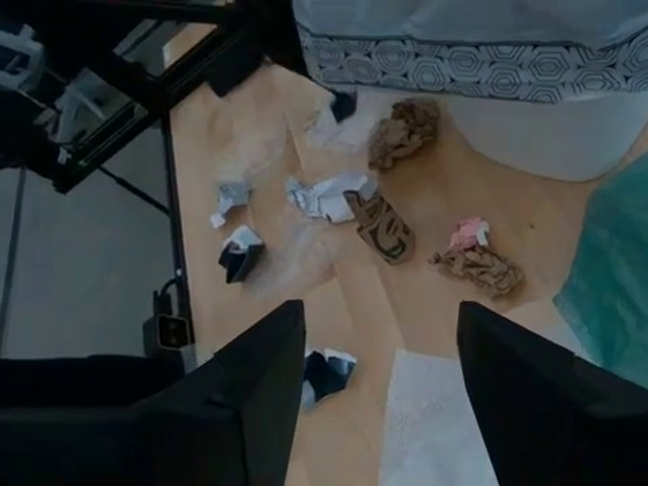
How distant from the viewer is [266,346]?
0.260 feet

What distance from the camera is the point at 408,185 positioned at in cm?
45.2

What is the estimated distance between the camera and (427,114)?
43.8 cm

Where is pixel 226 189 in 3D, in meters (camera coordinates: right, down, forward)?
(-0.126, -0.069, 0.572)

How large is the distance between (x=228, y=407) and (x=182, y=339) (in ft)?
1.606

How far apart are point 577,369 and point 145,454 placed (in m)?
0.064

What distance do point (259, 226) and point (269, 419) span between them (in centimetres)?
47.8

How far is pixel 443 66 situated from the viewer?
23.7 cm

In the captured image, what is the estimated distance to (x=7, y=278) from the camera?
2.461 m

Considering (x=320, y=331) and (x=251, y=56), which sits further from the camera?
(x=320, y=331)

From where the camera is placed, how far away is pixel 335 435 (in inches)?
15.62

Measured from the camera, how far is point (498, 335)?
0.272 ft

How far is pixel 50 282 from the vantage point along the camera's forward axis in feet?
7.227

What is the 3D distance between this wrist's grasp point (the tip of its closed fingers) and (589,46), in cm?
17.3

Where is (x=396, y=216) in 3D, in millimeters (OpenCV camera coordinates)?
(66, -24, 401)

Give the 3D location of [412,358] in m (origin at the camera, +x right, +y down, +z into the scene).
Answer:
(0.078, 0.102, 0.385)

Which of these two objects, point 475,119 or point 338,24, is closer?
point 338,24

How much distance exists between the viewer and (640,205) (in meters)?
0.318

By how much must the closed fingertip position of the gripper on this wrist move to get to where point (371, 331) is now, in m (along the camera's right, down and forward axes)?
(0.031, 0.065, 0.306)

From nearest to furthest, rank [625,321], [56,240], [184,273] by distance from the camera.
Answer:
[625,321], [184,273], [56,240]

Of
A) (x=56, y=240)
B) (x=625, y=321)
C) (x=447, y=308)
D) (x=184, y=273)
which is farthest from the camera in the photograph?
(x=56, y=240)

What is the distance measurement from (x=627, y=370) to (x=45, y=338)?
2.329 meters

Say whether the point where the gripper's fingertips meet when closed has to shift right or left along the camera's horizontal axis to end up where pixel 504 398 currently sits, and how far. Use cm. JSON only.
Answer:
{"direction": "right", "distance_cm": 1.9}

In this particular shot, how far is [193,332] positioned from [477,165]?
37.5cm

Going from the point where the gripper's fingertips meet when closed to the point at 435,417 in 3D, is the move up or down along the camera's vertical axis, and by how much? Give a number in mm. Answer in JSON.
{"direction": "down", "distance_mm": 125}

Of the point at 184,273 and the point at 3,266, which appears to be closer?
the point at 184,273

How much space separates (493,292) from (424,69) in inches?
7.95
